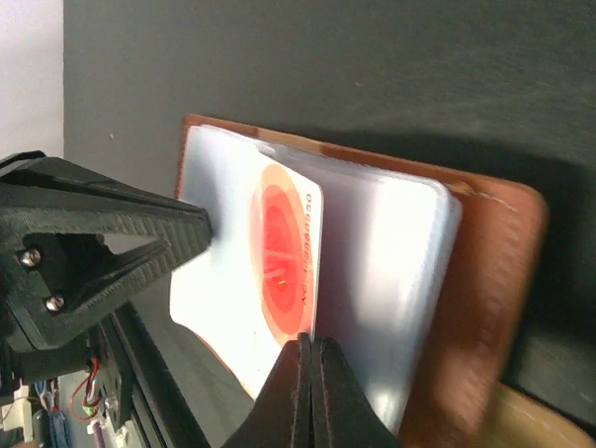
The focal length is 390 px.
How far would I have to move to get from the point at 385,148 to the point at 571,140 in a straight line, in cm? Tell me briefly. Measured in 3D, the distance from the point at 385,148 to the point at 571,140 is 4.1 centimetres.
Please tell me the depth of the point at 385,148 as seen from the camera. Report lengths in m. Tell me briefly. The point at 385,148 is at a depth of 0.098 metres.
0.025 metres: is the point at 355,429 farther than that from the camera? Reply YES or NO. YES
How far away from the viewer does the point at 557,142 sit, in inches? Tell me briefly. Seen from the camera, the point at 557,142 lies at a depth of 2.7 inches.
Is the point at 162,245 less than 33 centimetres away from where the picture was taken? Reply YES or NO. YES
